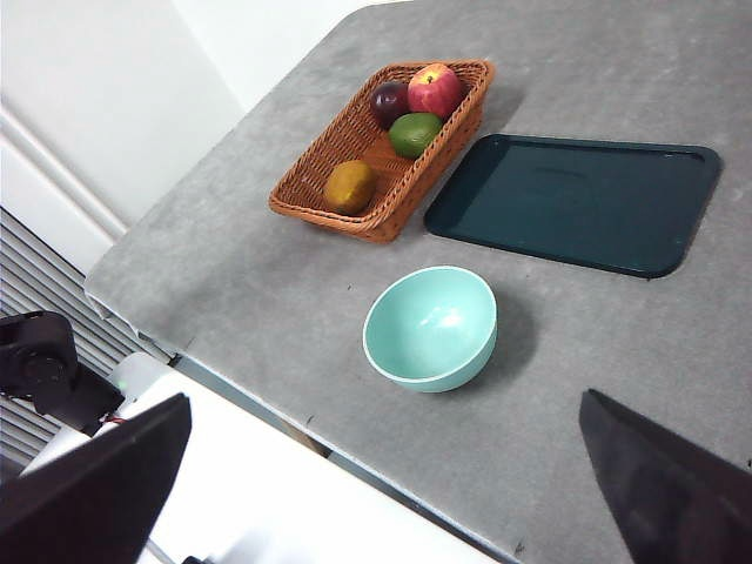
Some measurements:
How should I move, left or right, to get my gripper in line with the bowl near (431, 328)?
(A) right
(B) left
A
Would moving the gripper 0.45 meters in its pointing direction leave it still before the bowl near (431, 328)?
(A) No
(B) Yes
A
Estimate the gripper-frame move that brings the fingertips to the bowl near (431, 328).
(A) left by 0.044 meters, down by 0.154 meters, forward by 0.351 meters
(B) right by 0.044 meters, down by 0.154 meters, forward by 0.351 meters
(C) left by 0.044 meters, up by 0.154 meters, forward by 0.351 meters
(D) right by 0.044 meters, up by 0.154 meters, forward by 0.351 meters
B
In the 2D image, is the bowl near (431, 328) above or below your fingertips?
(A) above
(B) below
A
